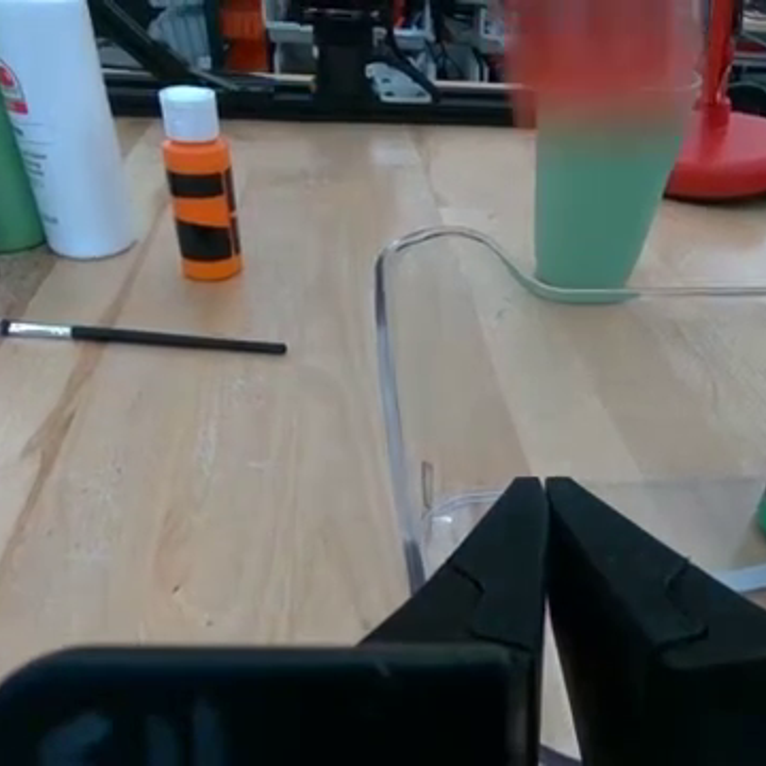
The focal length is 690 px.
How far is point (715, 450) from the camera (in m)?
0.31
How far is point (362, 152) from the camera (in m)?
0.59
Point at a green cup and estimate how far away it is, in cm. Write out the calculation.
Pixel: (605, 156)
Edge pixels: (537, 190), (662, 190)
Size in pixels = 662 − 537 = 125 px
Real size ≈ 6.8 cm
Distance = focal length × real size ÷ size in pixels = 690 × 6.8 ÷ 125 = 37.5 cm
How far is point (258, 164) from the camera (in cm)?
55.0
